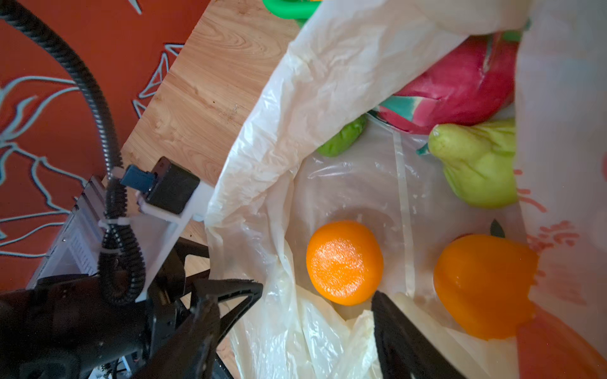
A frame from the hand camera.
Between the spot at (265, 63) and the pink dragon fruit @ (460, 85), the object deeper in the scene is the spot at (265, 63).
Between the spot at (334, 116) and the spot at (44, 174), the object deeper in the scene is the spot at (44, 174).
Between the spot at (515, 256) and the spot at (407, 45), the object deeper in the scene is the spot at (515, 256).
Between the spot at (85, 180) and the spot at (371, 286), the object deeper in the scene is the spot at (85, 180).
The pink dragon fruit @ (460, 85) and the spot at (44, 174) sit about 66.6 cm from each other.
